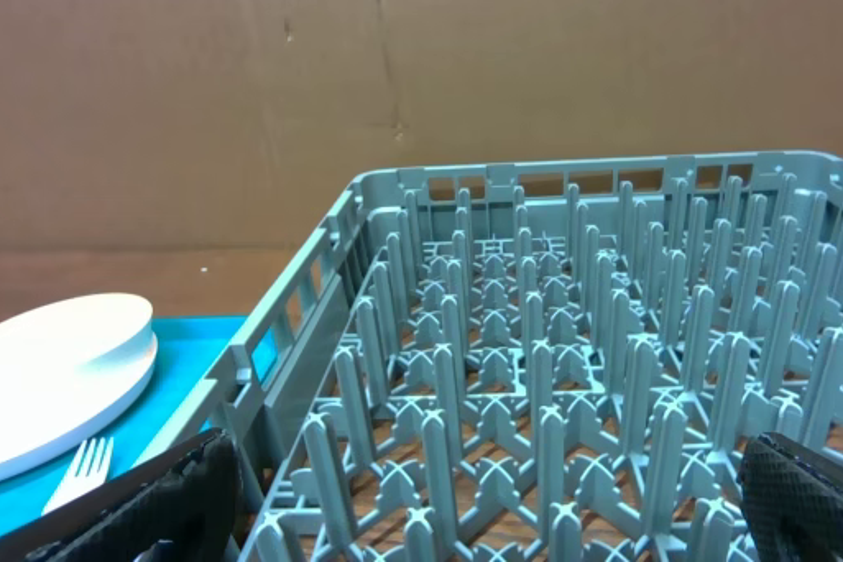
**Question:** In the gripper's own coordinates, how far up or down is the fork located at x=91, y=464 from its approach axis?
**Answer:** 17.9 centimeters down

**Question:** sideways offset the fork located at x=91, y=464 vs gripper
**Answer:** 24.9 centimeters to the left

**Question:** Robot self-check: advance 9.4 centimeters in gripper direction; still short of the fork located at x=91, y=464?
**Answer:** yes

